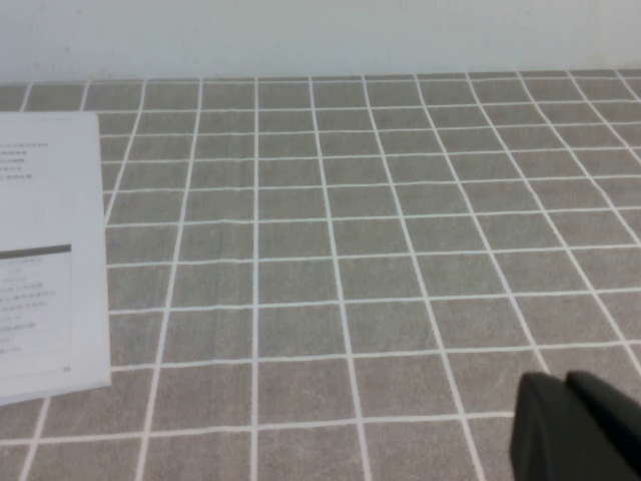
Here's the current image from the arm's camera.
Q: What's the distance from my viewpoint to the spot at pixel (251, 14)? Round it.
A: approximately 21 in
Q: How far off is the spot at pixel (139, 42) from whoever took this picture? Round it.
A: approximately 21 in
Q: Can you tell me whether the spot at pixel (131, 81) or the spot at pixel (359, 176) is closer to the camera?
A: the spot at pixel (359, 176)
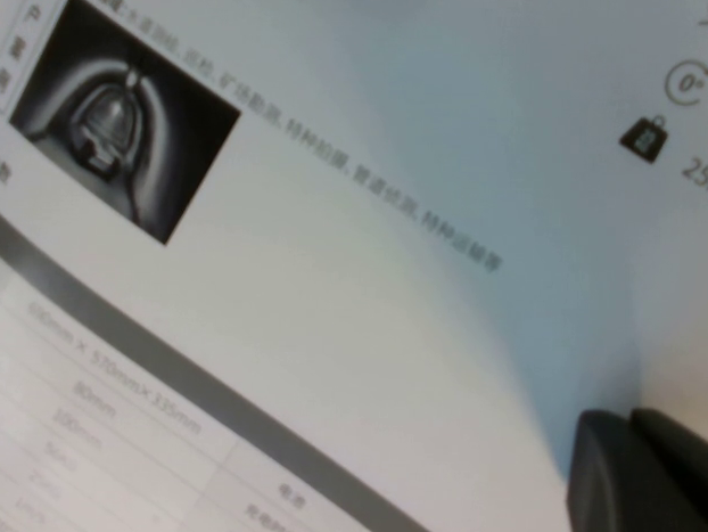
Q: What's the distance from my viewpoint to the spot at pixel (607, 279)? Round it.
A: approximately 5 in
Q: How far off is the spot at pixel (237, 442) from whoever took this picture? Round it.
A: approximately 5 in
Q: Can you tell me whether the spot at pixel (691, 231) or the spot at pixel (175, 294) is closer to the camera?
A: the spot at pixel (691, 231)
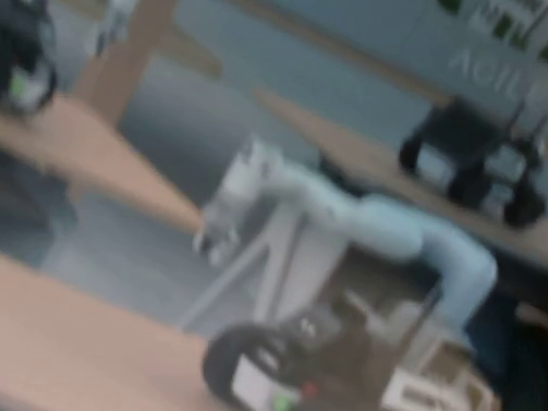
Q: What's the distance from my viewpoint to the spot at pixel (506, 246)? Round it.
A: approximately 5 in
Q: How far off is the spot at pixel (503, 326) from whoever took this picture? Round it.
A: approximately 5 in
